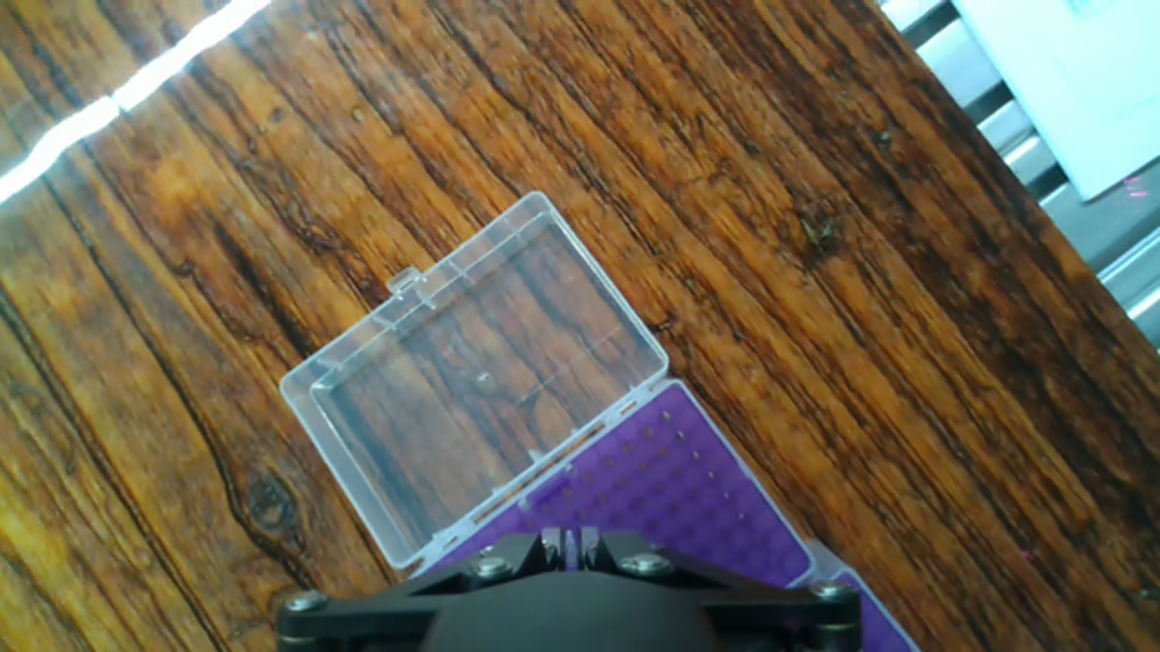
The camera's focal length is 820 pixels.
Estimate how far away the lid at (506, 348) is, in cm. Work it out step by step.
Real span ≈ 13.2 cm
Opposite edges: (337, 479), (604, 273)
Span in pixels = √((604 - 337)² + (479 - 273)²) = 337 px
Depth = focal length · real span / span in pixels = 820 · 13.2 / 337 = 32.1 cm
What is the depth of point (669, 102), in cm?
33.5
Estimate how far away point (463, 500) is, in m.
0.33
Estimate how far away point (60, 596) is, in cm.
33.5
